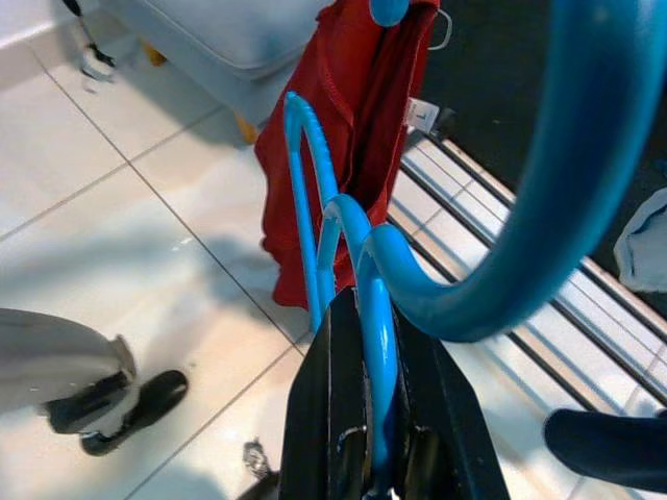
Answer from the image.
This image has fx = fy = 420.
Q1. Say how much deeper pixel (437, 163) sits than pixel (41, 322).
A1. approximately 627 mm

Q2. Range to pixel (434, 341)?
A2. approximately 78 mm

Q3. Can you see whether pixel (3, 235) or pixel (243, 44) is farther from the camera?
A3. pixel (3, 235)

Q4. In this photo, does pixel (149, 247) lie less than 360 mm from the point the shot was taken from?
A4. nope

Q5. how far away is pixel (466, 263) from the camera in this shot
A5. approximately 910 mm

Q6. From pixel (149, 247), how far is pixel (466, 263)?
A6. approximately 670 mm

Q7. How far would I have to move to get from pixel (3, 235) to pixel (434, 341) in a straight line?
A7. approximately 1000 mm

